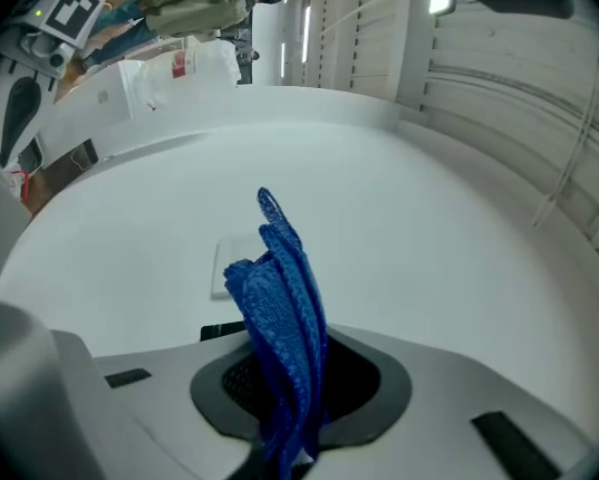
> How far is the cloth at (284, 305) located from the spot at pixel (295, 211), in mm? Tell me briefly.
Close to 214 mm.
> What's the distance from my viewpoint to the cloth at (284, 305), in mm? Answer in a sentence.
The camera is 71 mm from the cloth at (284, 305).
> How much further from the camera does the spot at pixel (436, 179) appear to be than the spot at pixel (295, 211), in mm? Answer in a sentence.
The spot at pixel (436, 179) is 177 mm farther back.
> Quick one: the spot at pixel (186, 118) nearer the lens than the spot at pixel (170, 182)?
no
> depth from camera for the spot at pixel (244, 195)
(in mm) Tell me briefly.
Looks like 308 mm.
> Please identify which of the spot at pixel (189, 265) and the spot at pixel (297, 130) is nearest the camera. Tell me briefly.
Should be the spot at pixel (189, 265).
